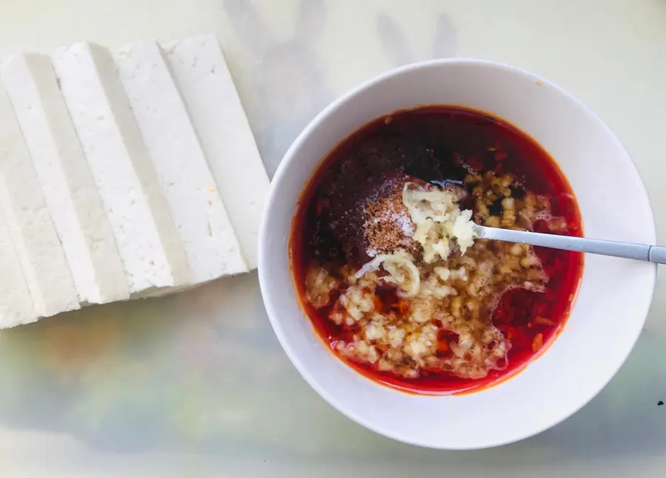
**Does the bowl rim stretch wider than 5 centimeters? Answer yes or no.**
Yes.

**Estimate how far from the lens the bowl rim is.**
25.8 centimeters.

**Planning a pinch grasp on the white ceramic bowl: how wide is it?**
12.1 centimeters.

